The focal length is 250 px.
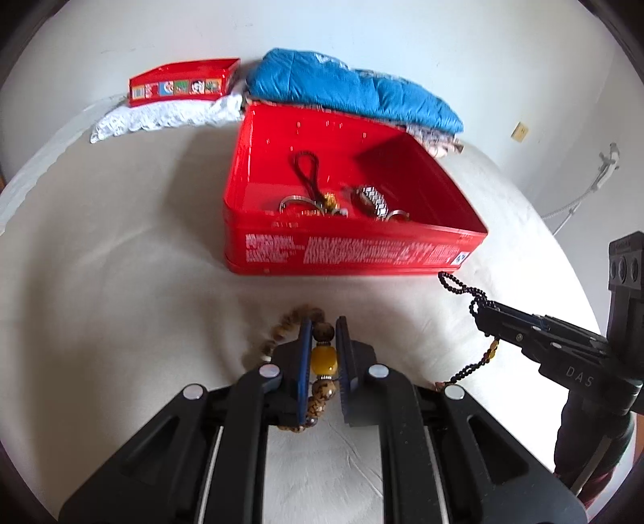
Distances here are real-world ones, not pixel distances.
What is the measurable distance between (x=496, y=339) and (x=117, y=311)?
297 millimetres

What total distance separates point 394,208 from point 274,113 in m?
0.210

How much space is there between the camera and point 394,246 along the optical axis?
198mm

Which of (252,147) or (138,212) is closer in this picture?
(138,212)

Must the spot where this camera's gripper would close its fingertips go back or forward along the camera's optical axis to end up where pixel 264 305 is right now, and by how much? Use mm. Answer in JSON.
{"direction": "forward", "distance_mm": 54}

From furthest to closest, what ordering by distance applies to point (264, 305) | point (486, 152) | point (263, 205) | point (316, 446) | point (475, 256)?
1. point (486, 152)
2. point (475, 256)
3. point (263, 205)
4. point (264, 305)
5. point (316, 446)

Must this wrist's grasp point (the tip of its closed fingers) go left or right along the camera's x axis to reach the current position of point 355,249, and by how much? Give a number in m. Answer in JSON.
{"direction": "right", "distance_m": 0.025}

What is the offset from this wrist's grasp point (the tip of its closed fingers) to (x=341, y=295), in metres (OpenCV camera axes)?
(0.015, -0.010, 0.077)

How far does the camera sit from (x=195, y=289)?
0.578 ft

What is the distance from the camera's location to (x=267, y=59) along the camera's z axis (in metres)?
0.358

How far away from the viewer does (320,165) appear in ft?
1.078

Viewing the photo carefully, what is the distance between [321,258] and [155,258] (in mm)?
146

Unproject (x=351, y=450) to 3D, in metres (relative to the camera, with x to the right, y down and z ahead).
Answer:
(0.019, 0.125, 0.133)

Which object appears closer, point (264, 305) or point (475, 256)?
point (264, 305)

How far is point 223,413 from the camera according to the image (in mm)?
61

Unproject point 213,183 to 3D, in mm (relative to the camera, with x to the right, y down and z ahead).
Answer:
(-127, -94, 254)

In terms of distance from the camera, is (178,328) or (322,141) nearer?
(178,328)

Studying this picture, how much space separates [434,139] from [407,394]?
0.573 metres

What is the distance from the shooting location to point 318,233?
0.172 m

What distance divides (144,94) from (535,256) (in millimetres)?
877

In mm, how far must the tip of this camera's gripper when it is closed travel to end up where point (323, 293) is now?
75

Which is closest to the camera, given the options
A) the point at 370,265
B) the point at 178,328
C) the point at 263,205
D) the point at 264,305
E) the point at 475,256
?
the point at 178,328

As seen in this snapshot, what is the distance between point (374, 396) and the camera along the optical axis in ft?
0.230

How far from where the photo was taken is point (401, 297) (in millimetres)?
222

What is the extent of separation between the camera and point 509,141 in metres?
0.774

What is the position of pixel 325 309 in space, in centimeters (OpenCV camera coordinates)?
(0.1, 3.5, 19.5)

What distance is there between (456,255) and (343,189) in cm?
16.1
